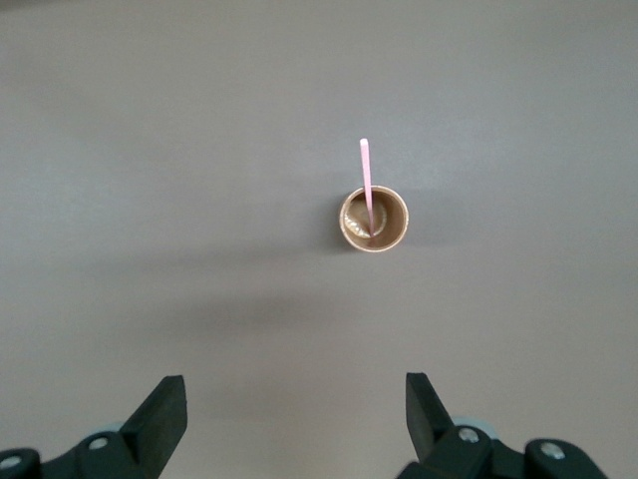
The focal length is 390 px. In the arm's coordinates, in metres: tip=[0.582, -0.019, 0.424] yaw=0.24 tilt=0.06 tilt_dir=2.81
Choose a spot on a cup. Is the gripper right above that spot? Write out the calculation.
Cup: pixel (393, 219)
Going straight down, the gripper lands at: (326, 256)
Offset right in the picture ≈ 0.095 m
Offset up in the picture ≈ 0.057 m
Picture right, in the arm's axes = (cos(yaw), sin(yaw)) = (cos(0.24), sin(0.24)) = (0.971, 0.238)
Picture up, in the arm's axes = (-sin(yaw), cos(yaw)) = (-0.238, 0.971)
Move = offset right × picture right + offset up × picture up = 0.095 × (0.971, 0.238) + 0.057 × (-0.238, 0.971) = (0.079, 0.078) m
Target = tip + move = (0.582, -0.019) + (0.079, 0.078) = (0.661, 0.059) m
Length of the move = √(0.079² + 0.078²) = 0.111 m
Lined up (within 0.02 m)? 0.111 ≥ 0.02, so no
